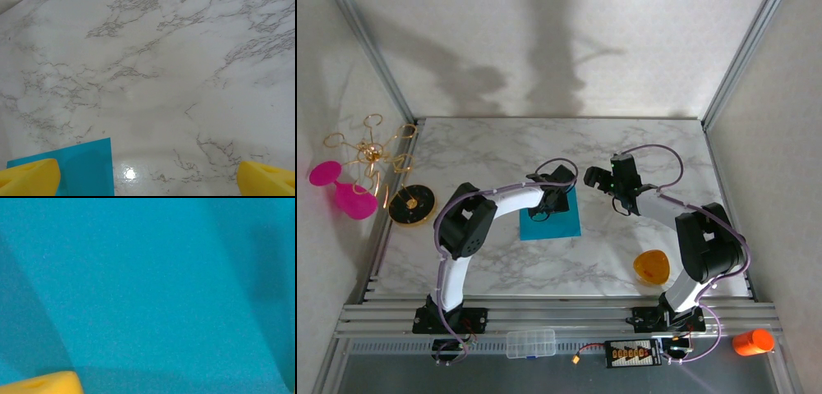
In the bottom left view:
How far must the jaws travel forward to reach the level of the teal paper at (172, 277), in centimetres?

1.1

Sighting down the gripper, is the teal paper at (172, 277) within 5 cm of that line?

yes

